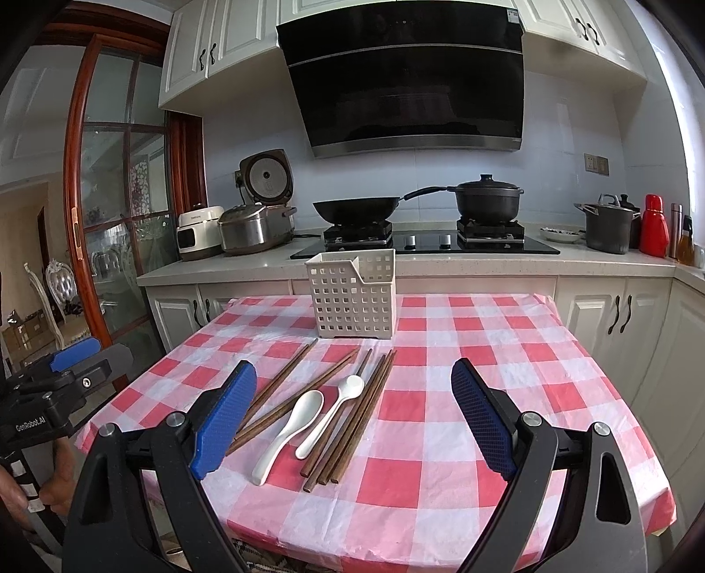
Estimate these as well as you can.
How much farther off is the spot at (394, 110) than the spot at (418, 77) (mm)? About 125 mm
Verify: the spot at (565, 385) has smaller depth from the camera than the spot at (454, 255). Yes
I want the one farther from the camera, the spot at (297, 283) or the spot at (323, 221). The spot at (323, 221)
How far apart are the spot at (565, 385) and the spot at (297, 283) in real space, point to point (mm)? About 668 mm
